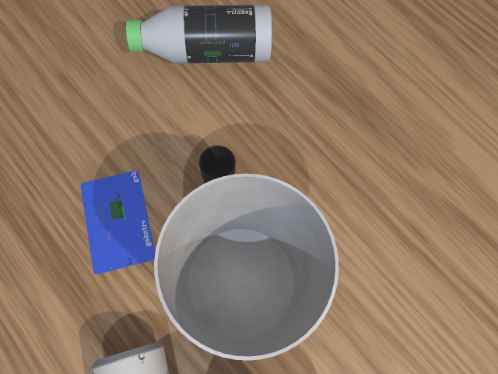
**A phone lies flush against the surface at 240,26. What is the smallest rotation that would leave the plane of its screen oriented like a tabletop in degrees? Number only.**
24

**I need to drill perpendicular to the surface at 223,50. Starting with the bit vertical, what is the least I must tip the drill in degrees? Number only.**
71

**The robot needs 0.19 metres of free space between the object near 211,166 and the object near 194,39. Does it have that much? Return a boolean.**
False

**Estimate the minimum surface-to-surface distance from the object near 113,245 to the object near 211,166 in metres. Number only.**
0.06

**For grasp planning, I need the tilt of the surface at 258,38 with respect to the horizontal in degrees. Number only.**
47

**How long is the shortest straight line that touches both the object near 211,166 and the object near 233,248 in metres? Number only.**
0.03

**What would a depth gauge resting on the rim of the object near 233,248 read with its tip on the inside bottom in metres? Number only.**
0.13

